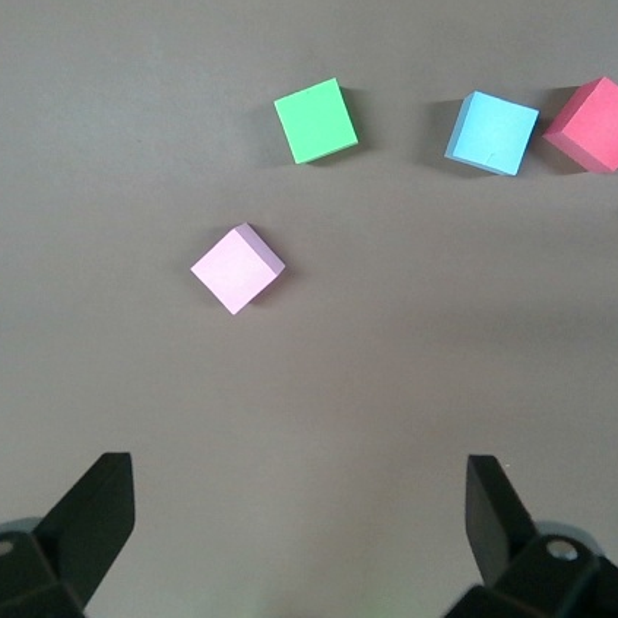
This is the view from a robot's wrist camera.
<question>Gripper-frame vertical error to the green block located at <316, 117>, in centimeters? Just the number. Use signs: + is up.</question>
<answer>17.2</answer>
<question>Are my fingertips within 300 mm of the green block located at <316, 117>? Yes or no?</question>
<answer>No.</answer>
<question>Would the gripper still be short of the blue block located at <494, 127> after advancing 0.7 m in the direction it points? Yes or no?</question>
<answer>No.</answer>
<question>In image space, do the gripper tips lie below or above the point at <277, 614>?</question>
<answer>Above.</answer>
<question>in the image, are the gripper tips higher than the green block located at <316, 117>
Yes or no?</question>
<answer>No.</answer>
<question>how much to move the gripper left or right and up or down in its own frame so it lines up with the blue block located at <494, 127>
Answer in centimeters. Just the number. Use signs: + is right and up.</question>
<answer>15.3, 16.3</answer>
